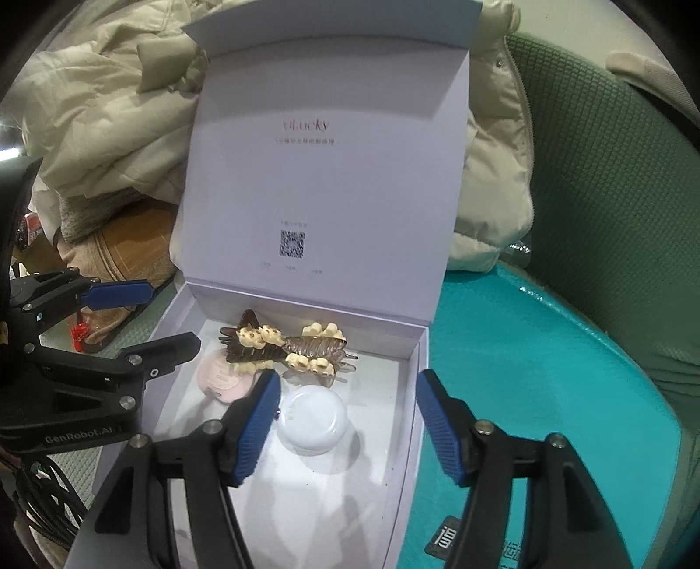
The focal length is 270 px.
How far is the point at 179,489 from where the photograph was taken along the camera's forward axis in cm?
15.0

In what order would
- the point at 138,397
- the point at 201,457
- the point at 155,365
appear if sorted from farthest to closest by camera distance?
the point at 155,365
the point at 138,397
the point at 201,457

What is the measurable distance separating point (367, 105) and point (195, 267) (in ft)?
0.619

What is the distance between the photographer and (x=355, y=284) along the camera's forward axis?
0.615 ft

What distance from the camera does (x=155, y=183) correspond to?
0.209 metres

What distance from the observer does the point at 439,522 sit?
0.482 feet

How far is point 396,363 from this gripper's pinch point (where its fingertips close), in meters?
0.108

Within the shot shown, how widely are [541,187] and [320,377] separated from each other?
32.8 cm

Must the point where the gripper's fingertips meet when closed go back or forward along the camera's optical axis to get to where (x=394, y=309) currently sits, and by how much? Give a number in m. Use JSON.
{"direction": "forward", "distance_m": 0.060}

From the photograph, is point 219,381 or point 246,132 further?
point 219,381

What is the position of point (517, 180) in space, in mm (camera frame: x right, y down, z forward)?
(184, -132, 227)

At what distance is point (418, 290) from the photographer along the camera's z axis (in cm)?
18.1

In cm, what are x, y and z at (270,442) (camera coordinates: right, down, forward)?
(-6.0, 10.9, 18.4)

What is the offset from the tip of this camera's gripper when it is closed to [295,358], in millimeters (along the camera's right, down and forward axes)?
(-40, 4, 64)

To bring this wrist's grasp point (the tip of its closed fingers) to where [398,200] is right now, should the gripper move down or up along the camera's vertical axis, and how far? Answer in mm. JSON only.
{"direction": "up", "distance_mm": 103}

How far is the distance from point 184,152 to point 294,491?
31.1 centimetres

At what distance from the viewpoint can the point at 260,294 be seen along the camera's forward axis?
204 millimetres

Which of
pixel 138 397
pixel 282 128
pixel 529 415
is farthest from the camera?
pixel 529 415

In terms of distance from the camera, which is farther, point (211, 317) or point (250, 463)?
point (211, 317)

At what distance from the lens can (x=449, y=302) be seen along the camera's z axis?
0.894ft

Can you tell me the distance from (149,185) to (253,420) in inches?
10.80

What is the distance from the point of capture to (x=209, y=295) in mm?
222

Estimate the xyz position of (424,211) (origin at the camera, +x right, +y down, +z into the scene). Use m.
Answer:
(0.050, -0.059, 0.163)

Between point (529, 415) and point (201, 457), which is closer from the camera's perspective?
point (201, 457)

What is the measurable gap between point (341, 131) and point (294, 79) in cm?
6.1

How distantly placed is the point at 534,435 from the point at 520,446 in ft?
0.614

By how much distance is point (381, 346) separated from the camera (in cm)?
21.8
